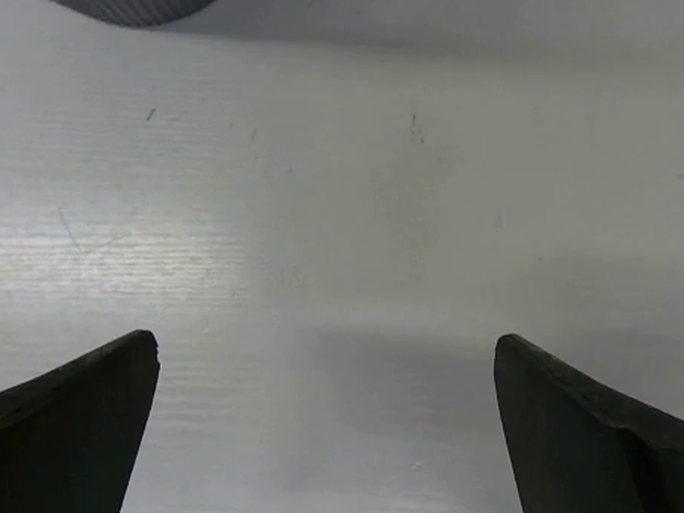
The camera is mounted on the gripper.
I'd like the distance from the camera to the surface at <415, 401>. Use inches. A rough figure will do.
~10 inches
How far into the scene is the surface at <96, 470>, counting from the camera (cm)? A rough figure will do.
~11 centimeters
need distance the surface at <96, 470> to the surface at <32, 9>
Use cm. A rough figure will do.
~23 centimeters
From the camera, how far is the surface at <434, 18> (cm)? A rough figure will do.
~26 centimeters
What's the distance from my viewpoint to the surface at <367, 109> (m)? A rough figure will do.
~0.26 meters
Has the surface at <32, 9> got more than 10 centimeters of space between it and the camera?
yes
